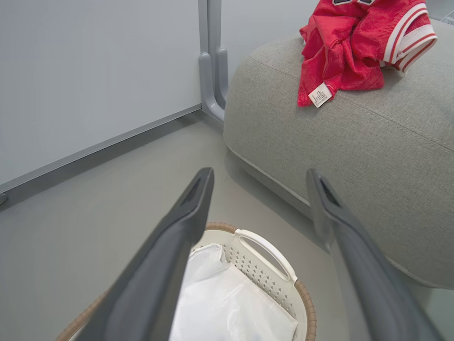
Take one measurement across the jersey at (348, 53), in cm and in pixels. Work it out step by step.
True size ≈ 18.1 cm
Edges: (301, 53), (423, 53)
Apparent size = 423 - 301 = 122 px
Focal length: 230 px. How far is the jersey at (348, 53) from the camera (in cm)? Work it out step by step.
Distance = focal length × true size / apparent size = 230 × 18.1 / 122 = 34.1 cm
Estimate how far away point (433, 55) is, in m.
0.44
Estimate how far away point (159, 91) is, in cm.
63.2
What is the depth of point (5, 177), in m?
0.46
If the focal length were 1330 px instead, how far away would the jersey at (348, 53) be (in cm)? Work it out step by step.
Distance = focal length × true size / apparent size = 1330 × 18.1 / 122 = 197.3 cm
